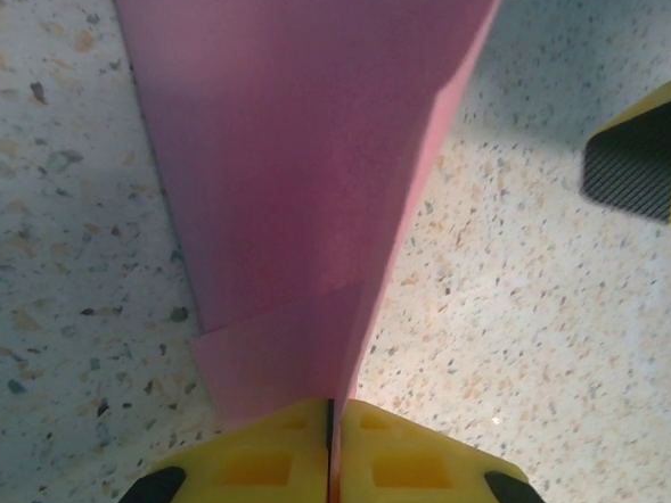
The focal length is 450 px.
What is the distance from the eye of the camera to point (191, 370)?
95 millimetres

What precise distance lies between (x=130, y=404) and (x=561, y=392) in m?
0.151

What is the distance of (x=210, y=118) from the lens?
0.093 meters

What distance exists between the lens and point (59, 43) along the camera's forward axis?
79mm

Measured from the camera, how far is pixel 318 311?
10.9 centimetres

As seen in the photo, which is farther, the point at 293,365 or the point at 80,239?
the point at 293,365

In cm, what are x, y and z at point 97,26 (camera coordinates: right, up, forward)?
(-4.4, 4.2, 8.2)

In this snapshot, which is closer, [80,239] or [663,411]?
[80,239]

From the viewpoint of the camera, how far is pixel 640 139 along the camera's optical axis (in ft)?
0.329

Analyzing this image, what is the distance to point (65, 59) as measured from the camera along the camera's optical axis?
7.9 cm

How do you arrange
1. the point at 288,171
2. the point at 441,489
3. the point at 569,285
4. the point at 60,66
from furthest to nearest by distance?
1. the point at 569,285
2. the point at 288,171
3. the point at 60,66
4. the point at 441,489

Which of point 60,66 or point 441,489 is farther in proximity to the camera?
point 60,66

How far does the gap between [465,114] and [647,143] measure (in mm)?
47

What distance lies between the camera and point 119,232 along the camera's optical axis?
0.086 meters

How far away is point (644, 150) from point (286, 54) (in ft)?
0.275

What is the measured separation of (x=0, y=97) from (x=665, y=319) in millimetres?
256

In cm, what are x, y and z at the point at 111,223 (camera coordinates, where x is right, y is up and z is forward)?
(-4.4, 0.5, 8.5)

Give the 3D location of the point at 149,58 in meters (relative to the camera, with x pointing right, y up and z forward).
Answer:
(-0.036, 0.038, 0.086)

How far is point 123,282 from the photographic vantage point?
0.087 metres

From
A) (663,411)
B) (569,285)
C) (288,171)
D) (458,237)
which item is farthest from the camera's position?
(663,411)

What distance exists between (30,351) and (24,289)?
11 millimetres

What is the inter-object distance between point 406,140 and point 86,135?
0.241 ft

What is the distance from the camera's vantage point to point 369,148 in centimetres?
11.1
